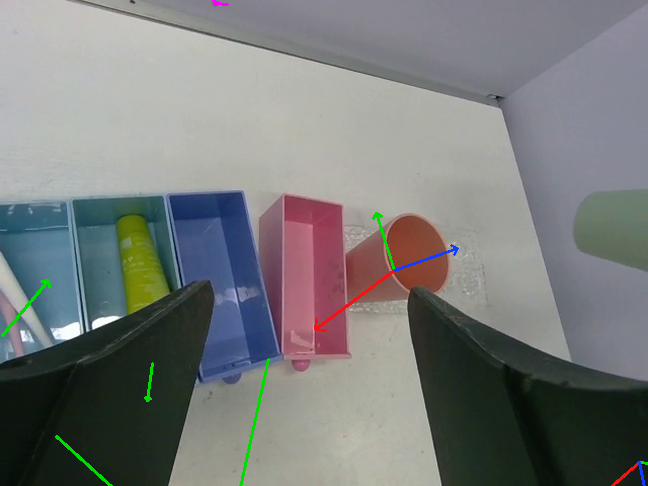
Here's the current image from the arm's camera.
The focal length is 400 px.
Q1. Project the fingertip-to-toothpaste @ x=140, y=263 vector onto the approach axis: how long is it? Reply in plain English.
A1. 121 millimeters in the pointing direction.

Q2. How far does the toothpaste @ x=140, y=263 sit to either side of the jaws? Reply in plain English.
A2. 153 millimeters to the left.

